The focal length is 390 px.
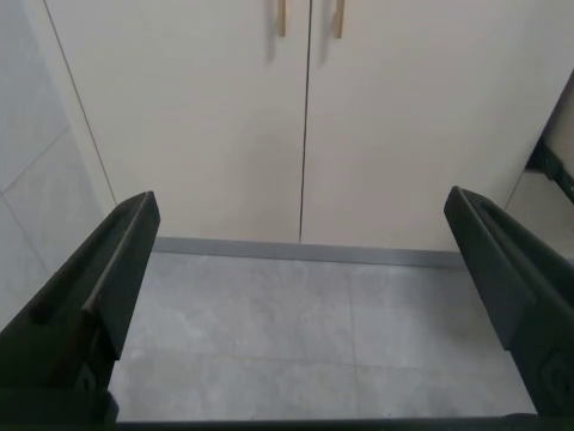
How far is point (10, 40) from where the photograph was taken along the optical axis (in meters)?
0.560

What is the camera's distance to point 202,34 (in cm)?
61.1

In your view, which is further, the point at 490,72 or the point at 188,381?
the point at 188,381

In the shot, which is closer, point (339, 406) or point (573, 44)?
point (573, 44)

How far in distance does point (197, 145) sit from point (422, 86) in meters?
0.415

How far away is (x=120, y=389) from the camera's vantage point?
77.2 cm

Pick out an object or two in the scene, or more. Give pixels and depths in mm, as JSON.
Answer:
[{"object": "grey tiled floor", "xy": [288, 335], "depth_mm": 877}, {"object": "cabinet doors", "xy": [305, 108], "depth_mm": 692}]

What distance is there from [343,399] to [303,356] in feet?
0.394

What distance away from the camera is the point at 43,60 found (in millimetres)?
636

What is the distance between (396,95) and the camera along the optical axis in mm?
667

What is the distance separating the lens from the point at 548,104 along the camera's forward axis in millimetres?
663

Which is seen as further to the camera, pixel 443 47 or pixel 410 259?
pixel 410 259

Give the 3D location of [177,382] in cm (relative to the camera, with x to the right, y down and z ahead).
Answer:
(-22.5, 34.4, 79.1)

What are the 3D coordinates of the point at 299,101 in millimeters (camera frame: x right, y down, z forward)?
(22, -199, 682)

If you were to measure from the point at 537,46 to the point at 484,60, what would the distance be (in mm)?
75

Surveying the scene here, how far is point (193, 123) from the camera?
0.719 meters

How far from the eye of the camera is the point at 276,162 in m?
0.773

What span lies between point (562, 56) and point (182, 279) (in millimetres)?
884
